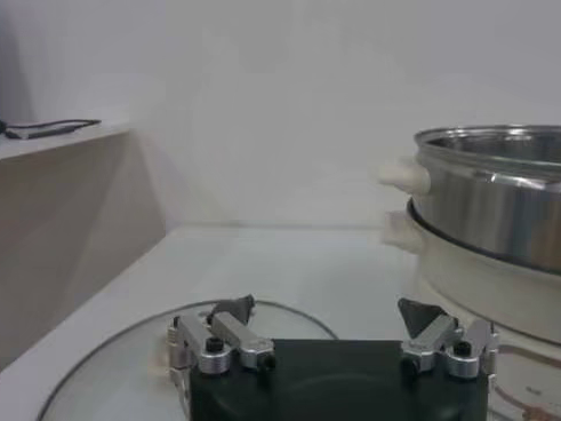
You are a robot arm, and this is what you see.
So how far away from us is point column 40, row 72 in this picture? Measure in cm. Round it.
76
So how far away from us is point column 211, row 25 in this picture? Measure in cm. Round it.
68
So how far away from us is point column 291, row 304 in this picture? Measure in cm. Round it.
51
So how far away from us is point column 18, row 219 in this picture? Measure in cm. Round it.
88
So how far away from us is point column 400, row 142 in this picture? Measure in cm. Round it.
67
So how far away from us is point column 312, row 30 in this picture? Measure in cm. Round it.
65
